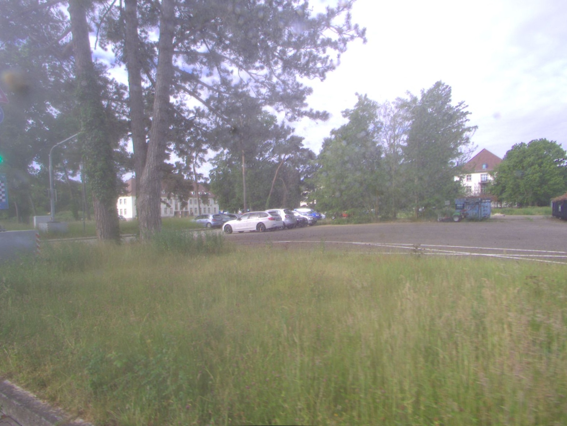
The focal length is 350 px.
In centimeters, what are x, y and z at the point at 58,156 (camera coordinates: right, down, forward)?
(-2344, -567, 3578)

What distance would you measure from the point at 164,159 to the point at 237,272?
719 centimetres

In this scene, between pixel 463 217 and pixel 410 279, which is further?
pixel 463 217

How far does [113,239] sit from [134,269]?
15.7ft

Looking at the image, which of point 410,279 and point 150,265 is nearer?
point 410,279

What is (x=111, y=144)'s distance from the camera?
1139 cm

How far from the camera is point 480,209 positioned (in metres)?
27.4

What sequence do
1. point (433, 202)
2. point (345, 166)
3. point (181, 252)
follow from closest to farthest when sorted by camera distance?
point (181, 252), point (433, 202), point (345, 166)

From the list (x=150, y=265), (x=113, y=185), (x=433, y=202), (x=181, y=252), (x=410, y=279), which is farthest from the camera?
(x=433, y=202)

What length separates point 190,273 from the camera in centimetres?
623

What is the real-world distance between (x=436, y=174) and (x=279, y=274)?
89.3ft

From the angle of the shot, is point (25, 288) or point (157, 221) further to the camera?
point (157, 221)

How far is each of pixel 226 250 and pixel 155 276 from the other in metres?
3.08

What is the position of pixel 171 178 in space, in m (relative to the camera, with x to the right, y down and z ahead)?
(-12.91, -3.84, 39.94)

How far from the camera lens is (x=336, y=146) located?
1068 inches

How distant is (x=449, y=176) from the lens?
2875 centimetres

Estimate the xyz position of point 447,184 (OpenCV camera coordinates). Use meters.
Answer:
(13.38, -2.25, 28.91)

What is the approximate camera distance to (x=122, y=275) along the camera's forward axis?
267 inches

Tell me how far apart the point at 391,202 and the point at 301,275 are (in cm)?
2513

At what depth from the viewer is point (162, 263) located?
25.4 feet

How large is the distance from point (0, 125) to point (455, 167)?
28875mm

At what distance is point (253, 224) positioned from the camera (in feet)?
79.0

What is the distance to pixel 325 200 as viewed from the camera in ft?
103
